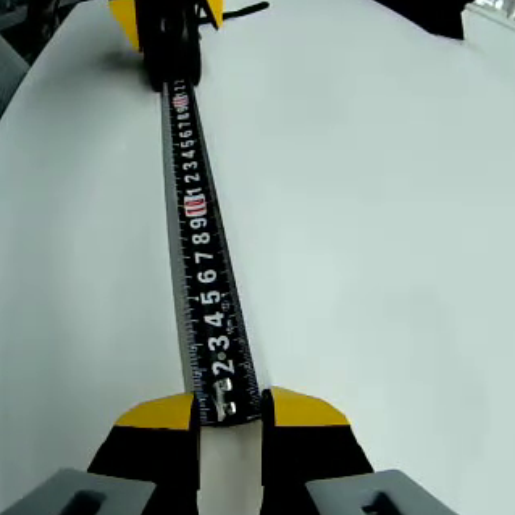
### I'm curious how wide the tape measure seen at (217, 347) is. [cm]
2.5 cm

